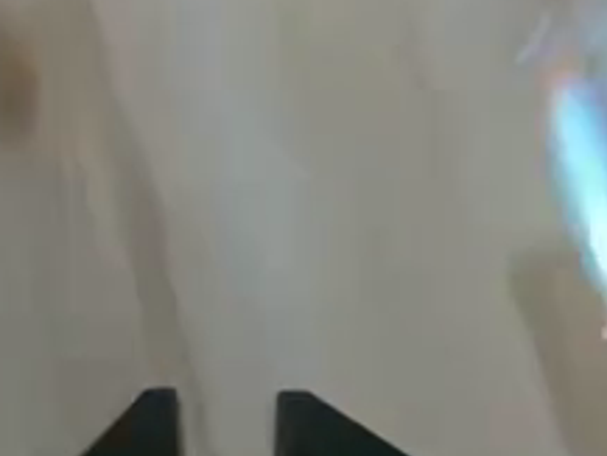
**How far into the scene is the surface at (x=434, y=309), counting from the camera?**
9.8 in

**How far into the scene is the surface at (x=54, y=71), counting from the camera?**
10.8 in

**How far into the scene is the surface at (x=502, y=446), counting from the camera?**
9.4 in

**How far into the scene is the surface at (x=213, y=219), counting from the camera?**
10.2 in

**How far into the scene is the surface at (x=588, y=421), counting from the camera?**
9.5 in

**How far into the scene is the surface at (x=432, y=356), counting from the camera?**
9.7 in

